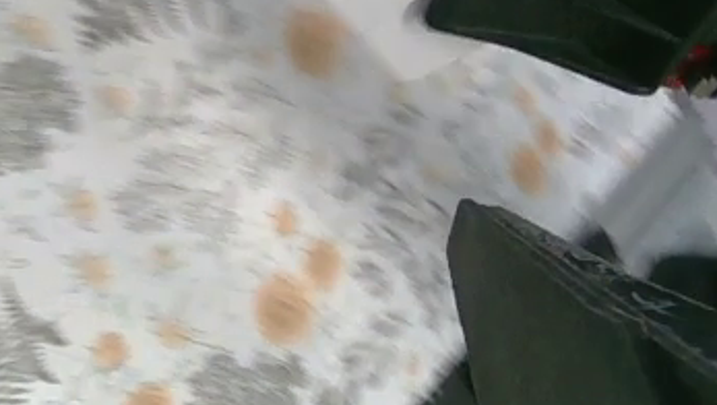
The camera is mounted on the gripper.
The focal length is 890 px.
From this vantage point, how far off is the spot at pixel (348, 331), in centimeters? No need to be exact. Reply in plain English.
The depth of the spot at pixel (348, 331) is 57 cm.

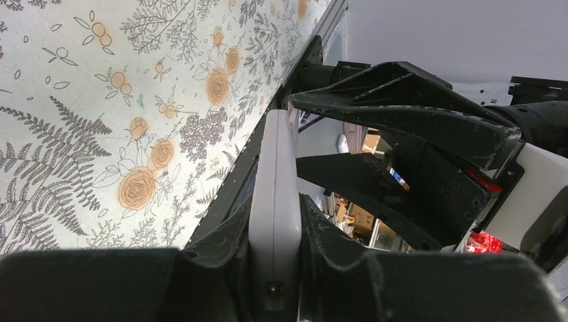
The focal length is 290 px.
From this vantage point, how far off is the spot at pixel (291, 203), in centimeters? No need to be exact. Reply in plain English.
The depth of the spot at pixel (291, 203) is 10 cm.

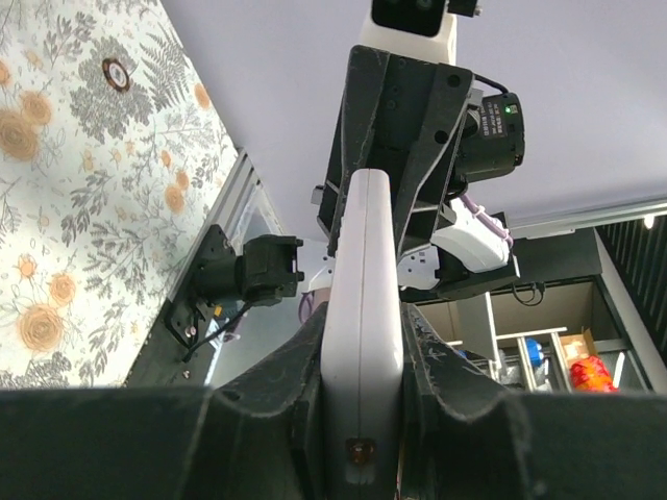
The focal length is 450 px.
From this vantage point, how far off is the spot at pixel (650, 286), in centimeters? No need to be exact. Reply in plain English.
The depth of the spot at pixel (650, 286) is 382 cm.

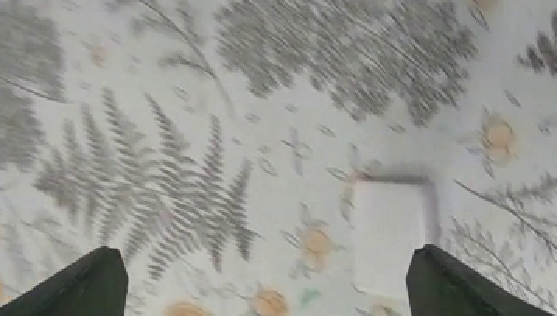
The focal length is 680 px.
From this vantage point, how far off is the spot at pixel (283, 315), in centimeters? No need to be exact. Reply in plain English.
The depth of the spot at pixel (283, 315) is 32 cm.

